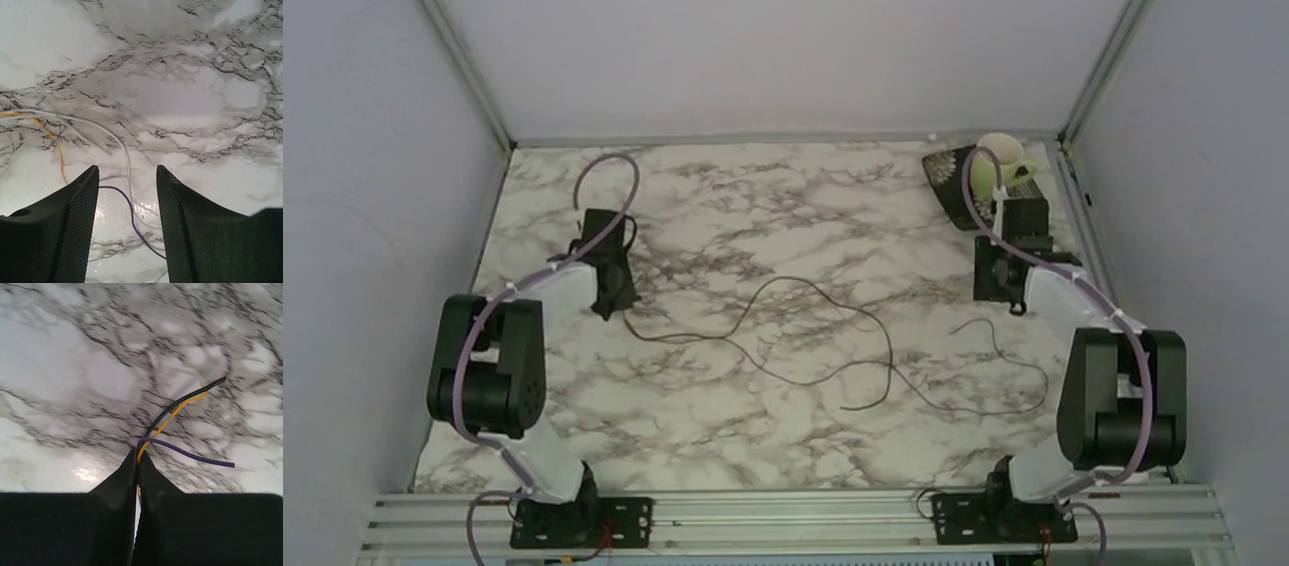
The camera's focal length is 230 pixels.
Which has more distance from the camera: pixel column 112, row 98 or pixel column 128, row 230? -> pixel column 128, row 230
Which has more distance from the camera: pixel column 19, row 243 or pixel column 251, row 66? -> pixel column 251, row 66
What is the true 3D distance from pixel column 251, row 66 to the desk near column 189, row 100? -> 56mm
